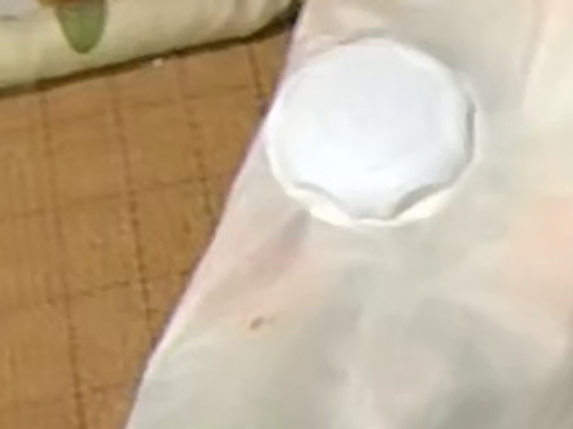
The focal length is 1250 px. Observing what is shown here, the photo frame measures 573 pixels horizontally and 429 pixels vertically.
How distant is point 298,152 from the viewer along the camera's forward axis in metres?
0.646

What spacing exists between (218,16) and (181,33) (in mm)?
24

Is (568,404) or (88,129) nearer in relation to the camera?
(568,404)

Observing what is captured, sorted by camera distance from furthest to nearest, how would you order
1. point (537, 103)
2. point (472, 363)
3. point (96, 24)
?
point (96, 24)
point (537, 103)
point (472, 363)

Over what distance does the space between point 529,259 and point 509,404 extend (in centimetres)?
7.0

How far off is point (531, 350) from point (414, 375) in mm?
55

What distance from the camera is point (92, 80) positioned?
2.447 ft

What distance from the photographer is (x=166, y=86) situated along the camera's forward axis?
0.737 meters

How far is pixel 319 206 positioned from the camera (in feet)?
2.088

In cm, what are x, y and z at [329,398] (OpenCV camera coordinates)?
(2.0, 8.6, 58.7)

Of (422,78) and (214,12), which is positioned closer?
(422,78)

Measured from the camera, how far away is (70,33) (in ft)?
2.363

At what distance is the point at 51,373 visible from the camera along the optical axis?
25.76 inches

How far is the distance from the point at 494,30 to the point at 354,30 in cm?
8.0

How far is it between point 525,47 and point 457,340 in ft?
0.528

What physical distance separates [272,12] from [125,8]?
84 mm

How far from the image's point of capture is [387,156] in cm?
63.9

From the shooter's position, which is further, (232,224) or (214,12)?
(214,12)

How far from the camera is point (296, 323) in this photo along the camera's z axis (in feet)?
2.018

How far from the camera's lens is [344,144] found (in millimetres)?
642

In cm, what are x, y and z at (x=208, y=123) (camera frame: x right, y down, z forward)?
(-4.4, -5.2, 72.4)

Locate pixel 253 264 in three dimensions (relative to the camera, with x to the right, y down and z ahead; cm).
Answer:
(-1.6, 2.5, 63.4)

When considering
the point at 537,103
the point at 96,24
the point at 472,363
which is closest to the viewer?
the point at 472,363
